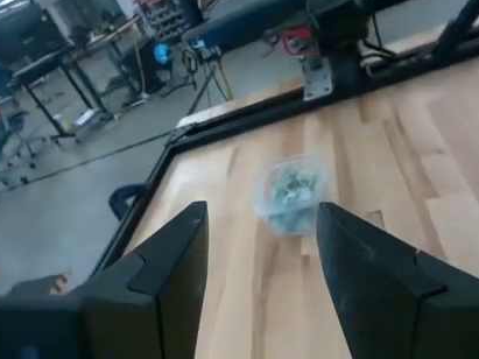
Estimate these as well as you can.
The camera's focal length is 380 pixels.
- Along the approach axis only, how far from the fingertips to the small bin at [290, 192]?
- 27.4 centimetres
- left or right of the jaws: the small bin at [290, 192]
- right
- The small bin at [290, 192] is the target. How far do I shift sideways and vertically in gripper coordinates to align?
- 5.5 centimetres to the right / 12.5 centimetres down
